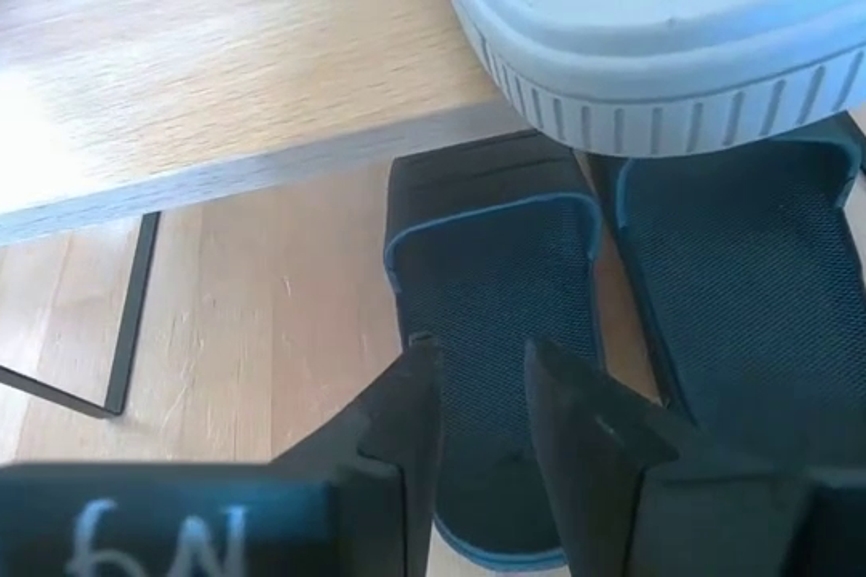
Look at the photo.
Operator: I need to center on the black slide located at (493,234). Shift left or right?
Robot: right
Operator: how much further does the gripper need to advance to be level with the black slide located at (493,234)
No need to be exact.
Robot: 0.13 meters
